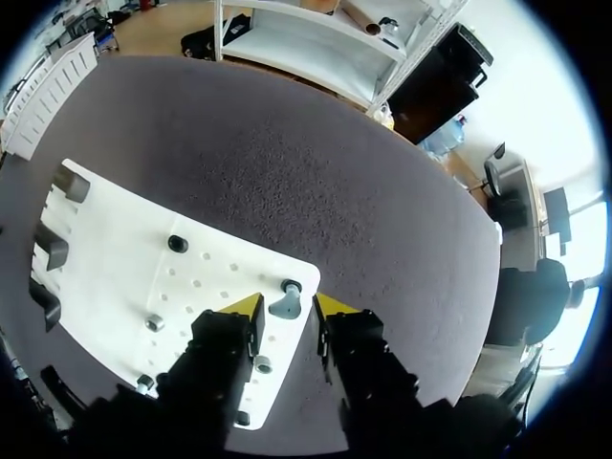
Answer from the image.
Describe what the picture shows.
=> A gripper with yellow-tipped black fingers is over a white board with holes and small dark and metallic parts on a dark grey table, with shelves and office furniture in the background.
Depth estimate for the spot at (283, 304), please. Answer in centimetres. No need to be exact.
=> 11
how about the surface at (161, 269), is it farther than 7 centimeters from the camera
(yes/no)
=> yes
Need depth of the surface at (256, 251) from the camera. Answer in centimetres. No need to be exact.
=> 13
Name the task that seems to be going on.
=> Handling a small grey part on a white board
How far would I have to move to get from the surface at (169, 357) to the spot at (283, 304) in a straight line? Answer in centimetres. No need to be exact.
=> 10
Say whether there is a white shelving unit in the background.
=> Yes, at the top
